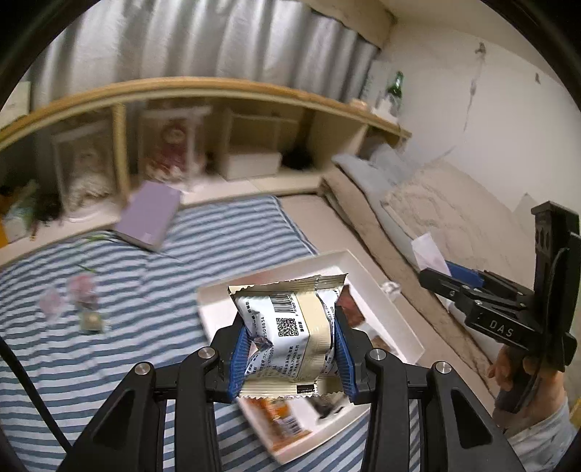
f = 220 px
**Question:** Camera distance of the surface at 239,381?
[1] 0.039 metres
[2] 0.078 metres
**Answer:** [2] 0.078 metres

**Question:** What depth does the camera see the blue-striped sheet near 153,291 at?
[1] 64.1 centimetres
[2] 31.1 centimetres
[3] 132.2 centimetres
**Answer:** [2] 31.1 centimetres

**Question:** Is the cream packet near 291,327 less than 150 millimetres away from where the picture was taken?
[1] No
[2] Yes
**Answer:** [2] Yes

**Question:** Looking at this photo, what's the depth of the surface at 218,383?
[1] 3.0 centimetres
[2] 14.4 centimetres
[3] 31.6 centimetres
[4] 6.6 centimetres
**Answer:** [4] 6.6 centimetres

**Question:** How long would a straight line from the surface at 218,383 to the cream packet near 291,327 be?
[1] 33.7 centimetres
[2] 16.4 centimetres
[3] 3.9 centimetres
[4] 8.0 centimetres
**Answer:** [3] 3.9 centimetres

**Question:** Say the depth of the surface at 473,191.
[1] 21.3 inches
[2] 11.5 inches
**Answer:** [1] 21.3 inches

